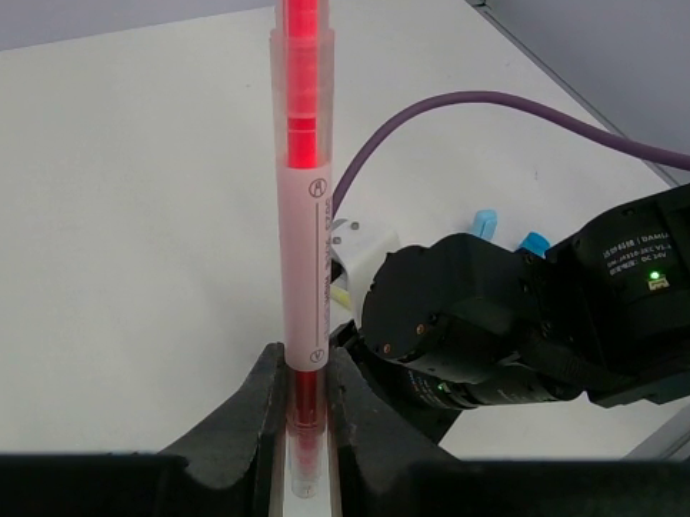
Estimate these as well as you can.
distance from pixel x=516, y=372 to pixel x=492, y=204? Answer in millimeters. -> ~396 millimeters
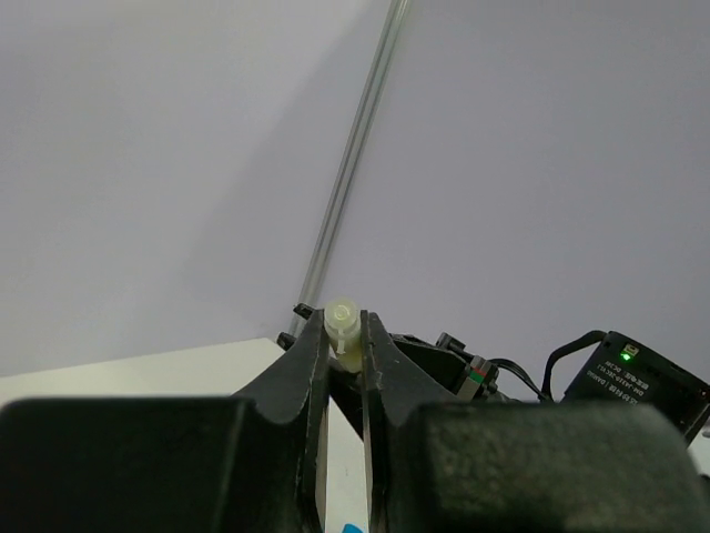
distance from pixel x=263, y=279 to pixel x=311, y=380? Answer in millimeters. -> ~870 millimeters
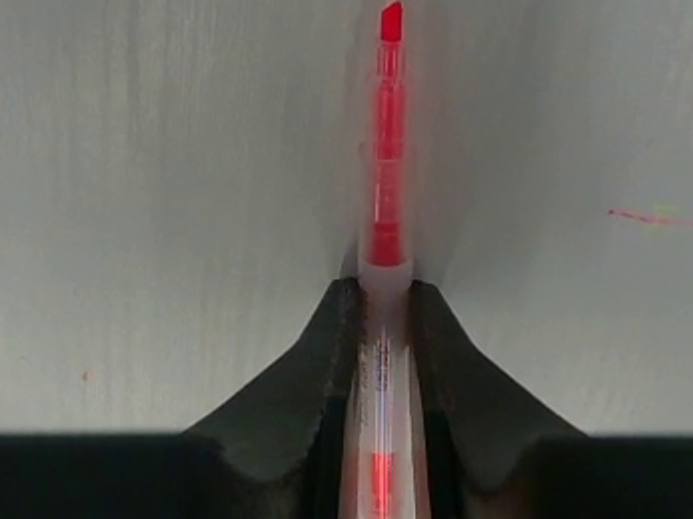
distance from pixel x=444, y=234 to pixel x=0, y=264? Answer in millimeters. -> ~84 millimeters
